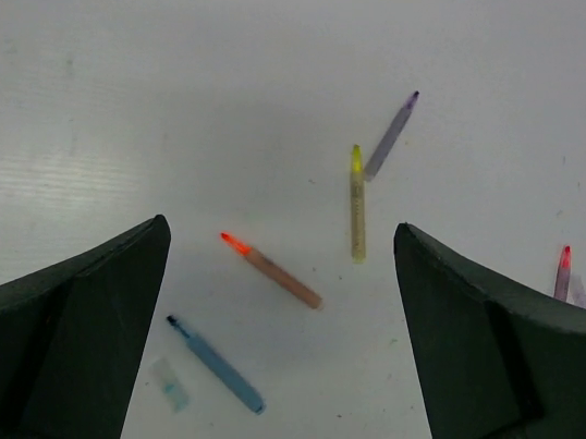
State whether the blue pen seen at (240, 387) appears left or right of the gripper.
left
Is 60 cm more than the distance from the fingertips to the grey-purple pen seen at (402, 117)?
yes
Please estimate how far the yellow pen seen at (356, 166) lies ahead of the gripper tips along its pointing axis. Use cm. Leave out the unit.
17.6
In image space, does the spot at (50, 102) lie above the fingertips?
yes
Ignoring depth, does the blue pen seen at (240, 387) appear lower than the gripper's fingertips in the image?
yes
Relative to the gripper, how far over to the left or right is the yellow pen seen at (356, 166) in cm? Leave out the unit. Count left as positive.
-5.7
